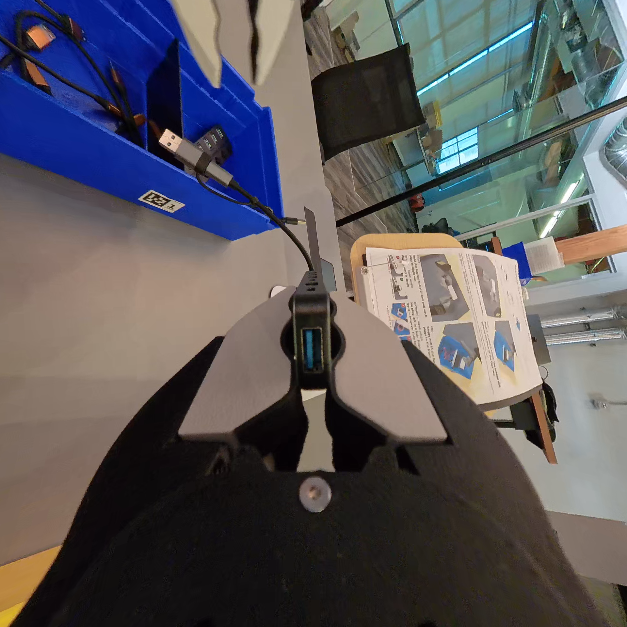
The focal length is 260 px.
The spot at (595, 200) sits 120 in from the camera.
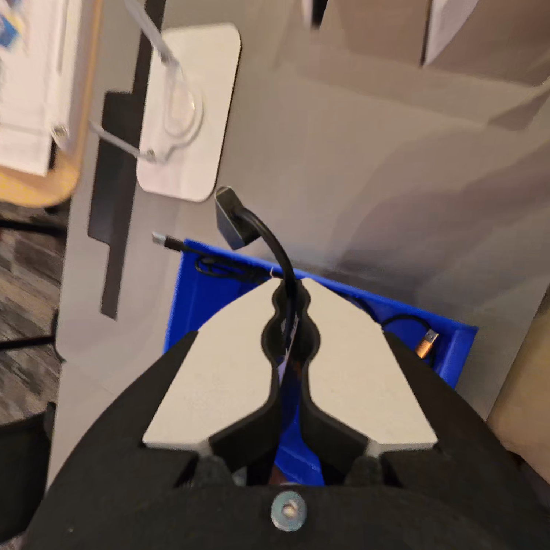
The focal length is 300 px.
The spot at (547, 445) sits 10 in from the camera.
